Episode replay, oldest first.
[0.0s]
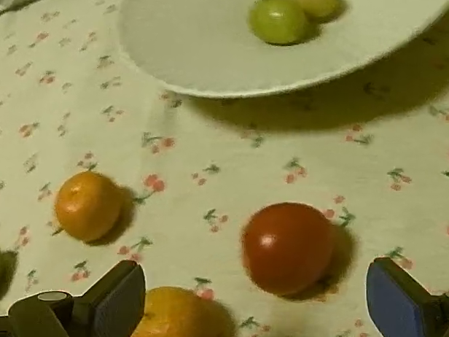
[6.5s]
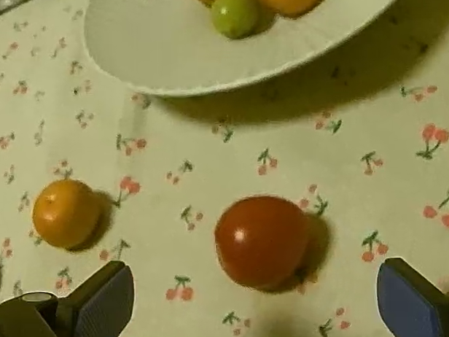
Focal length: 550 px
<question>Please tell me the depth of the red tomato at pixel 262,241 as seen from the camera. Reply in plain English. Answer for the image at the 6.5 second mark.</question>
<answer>Close to 20.0 centimetres.</answer>
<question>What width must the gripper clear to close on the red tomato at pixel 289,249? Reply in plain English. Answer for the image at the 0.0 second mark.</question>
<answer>3.8 centimetres wide.</answer>
